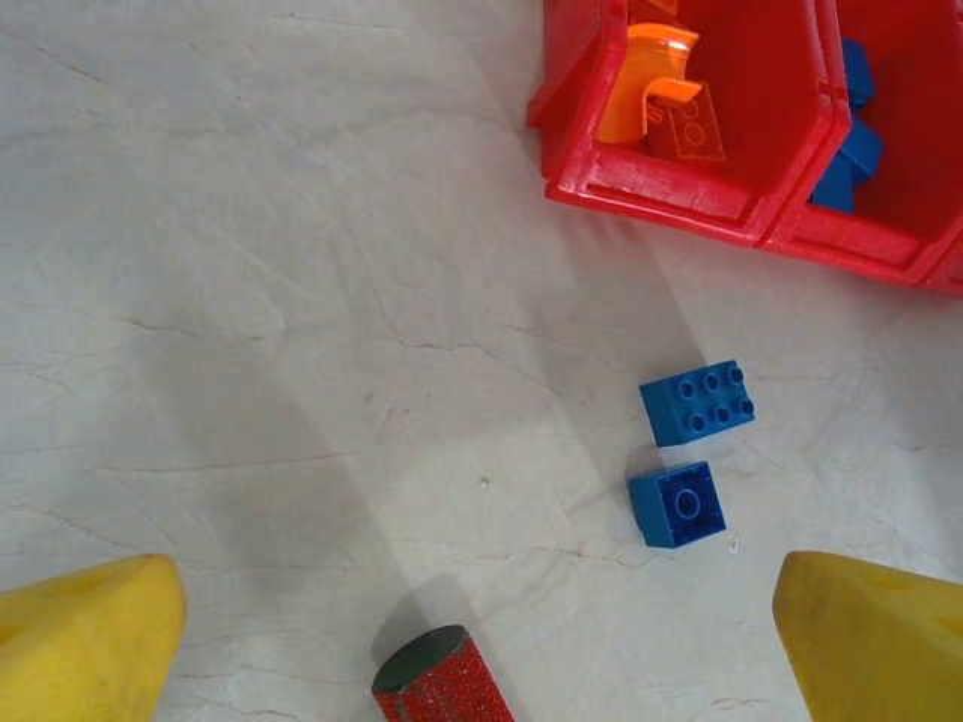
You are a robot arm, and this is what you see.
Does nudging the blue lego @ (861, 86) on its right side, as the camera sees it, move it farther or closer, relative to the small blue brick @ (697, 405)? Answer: closer
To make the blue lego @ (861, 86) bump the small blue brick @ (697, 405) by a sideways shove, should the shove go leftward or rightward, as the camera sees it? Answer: leftward
